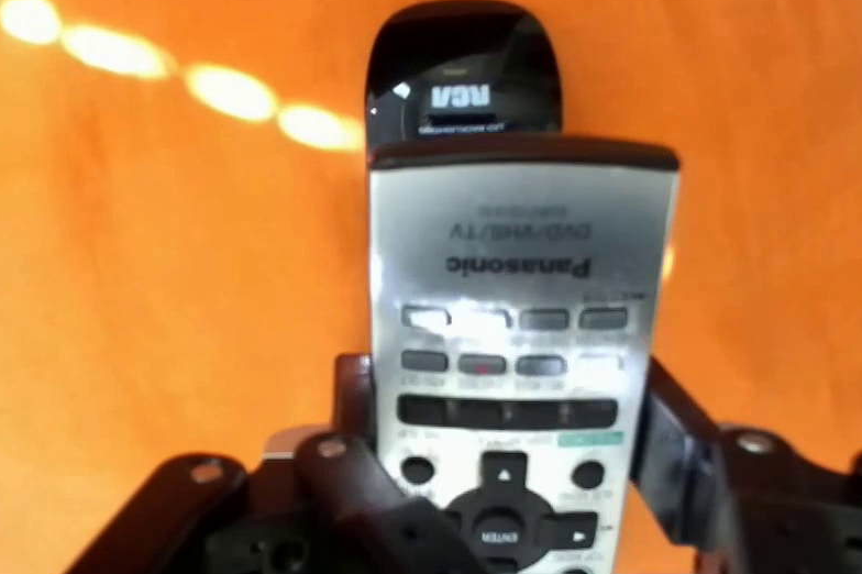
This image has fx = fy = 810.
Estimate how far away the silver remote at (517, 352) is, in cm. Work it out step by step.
Real size ≈ 4.8 cm
Endpoints: (371, 337), (647, 367)
Size in the image = √((647 - 371)² + (367 - 337)²) = 278 px
Depth = focal length · real size / size in the image = 810 · 4.8 / 278 = 14.0 cm
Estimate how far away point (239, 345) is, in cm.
24.2
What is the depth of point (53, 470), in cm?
26.9
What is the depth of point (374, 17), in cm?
20.5
